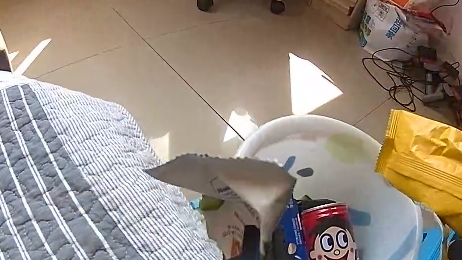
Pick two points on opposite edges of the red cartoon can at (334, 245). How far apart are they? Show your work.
Real span: about 4.7 cm
Endpoints: (307, 251), (355, 242)
Span in the image = sqrt((355 - 307)^2 + (251 - 242)^2) = 49 px
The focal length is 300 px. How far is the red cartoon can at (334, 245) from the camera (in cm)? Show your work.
Distance from the camera = focal length * real span / span in the image = 300 * 4.7 / 49 = 28.8 cm
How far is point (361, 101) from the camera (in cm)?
93.0
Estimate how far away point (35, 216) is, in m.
0.19
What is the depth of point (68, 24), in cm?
78.1
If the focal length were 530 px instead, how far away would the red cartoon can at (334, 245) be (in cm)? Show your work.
Distance from the camera = focal length * real span / span in the image = 530 * 4.7 / 49 = 50.8 cm
